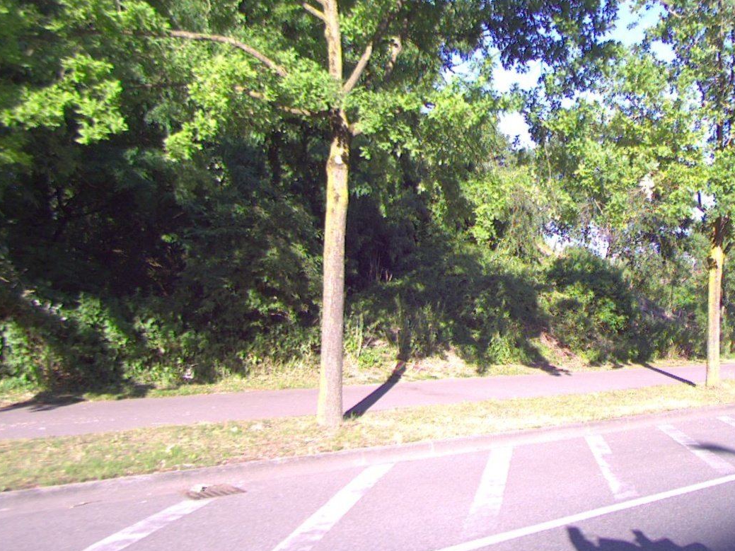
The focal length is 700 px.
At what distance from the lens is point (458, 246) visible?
80.0 feet

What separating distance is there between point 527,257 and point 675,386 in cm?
1330

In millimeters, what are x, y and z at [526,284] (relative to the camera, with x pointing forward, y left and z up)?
(23333, -5393, -281)

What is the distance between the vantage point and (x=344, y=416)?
10.2 m

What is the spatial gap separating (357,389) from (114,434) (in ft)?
17.9

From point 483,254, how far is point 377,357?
9.25m

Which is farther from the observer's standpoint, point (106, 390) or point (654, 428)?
point (106, 390)

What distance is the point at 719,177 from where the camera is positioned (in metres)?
12.3

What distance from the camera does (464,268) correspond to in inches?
884

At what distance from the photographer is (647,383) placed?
15212mm

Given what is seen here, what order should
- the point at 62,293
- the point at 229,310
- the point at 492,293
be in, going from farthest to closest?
the point at 492,293, the point at 229,310, the point at 62,293

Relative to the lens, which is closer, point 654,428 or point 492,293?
point 654,428

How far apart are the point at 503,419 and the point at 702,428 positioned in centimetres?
300

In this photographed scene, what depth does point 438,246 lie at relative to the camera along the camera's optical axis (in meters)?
24.0

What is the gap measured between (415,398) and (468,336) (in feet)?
23.4

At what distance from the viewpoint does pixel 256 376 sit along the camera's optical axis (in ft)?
47.8

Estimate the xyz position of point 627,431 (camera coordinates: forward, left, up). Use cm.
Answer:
(967, -375, -217)

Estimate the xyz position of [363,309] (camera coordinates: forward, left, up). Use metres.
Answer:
(17.39, 0.06, -0.82)

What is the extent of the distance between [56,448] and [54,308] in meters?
5.38

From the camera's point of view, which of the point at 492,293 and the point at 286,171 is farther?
the point at 492,293

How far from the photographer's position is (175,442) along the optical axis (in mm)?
8208

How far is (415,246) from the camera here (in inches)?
1018

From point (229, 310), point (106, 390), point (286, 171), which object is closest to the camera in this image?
point (106, 390)
